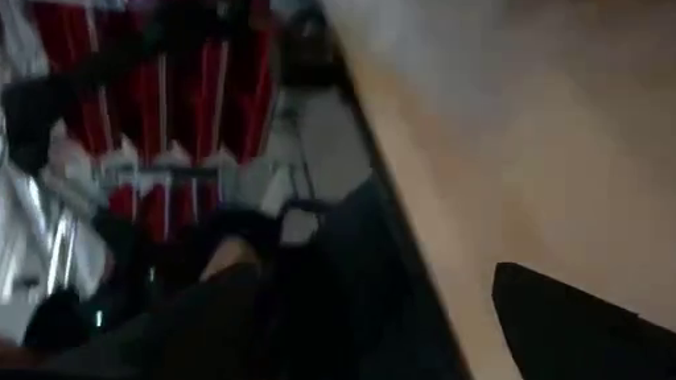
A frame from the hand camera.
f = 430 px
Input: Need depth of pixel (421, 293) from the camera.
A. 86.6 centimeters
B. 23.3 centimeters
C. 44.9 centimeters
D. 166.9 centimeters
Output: B. 23.3 centimeters
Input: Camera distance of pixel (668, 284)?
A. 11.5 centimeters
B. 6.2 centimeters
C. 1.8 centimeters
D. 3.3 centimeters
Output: A. 11.5 centimeters
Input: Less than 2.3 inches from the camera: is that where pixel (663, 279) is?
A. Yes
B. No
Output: B. No
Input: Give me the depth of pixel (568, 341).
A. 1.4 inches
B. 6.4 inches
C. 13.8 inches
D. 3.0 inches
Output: D. 3.0 inches
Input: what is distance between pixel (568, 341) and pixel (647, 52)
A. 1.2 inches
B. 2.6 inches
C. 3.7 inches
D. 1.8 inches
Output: C. 3.7 inches
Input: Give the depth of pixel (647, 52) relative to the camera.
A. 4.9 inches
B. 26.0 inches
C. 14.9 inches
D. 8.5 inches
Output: A. 4.9 inches
